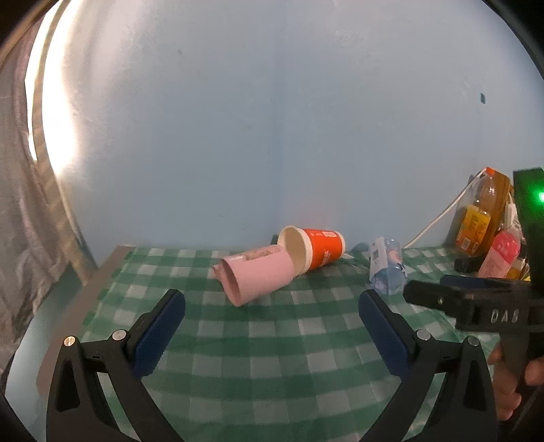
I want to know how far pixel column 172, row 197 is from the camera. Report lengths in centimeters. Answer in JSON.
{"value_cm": 36.6}
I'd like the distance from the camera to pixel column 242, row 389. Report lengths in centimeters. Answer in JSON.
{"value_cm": 18.1}
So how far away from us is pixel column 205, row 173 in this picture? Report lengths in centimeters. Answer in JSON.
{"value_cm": 35.1}
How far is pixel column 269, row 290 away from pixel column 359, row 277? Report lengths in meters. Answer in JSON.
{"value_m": 0.181}
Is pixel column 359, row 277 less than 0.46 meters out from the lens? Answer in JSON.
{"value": true}
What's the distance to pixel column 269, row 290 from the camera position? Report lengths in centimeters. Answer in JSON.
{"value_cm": 29.9}
